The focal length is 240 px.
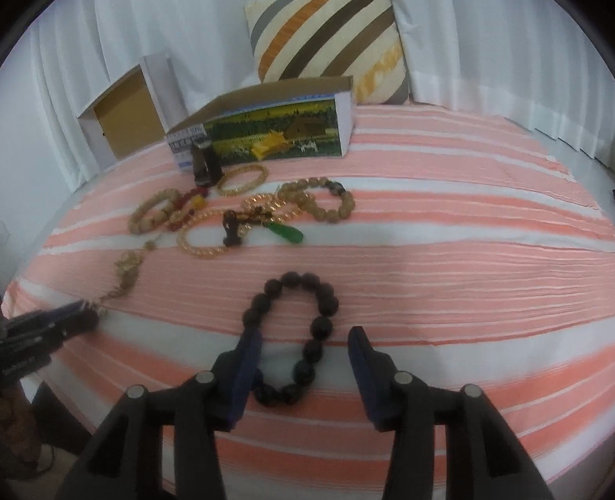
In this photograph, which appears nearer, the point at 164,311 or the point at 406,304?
the point at 406,304

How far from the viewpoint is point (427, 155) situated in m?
0.27

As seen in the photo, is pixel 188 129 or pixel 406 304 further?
pixel 188 129

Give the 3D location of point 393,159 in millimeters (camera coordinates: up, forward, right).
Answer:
(112, 268, 105)

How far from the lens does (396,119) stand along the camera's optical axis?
39.4 cm

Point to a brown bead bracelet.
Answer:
(319, 199)

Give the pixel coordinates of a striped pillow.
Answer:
[326,46]

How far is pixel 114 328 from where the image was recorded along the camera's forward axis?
0.15 m

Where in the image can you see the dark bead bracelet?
(302,329)

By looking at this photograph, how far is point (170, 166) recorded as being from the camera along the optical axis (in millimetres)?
405

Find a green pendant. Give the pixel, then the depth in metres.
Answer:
(286, 232), 0.194 metres

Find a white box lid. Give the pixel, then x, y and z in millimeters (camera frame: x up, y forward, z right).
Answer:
(127,111), at (513, 573, -642)

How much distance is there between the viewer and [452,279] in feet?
0.47

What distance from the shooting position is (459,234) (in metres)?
0.17

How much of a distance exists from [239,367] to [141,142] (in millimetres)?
968

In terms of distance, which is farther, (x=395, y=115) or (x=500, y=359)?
(x=395, y=115)

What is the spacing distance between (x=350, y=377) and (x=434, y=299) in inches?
2.83

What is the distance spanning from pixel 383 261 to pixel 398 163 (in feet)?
0.52

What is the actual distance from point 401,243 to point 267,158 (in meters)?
0.22

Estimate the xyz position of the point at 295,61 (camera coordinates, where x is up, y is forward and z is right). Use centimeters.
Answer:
(45.2, 44.5, -2.7)

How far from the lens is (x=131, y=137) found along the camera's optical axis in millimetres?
664

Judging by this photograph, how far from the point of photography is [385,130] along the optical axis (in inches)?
13.85
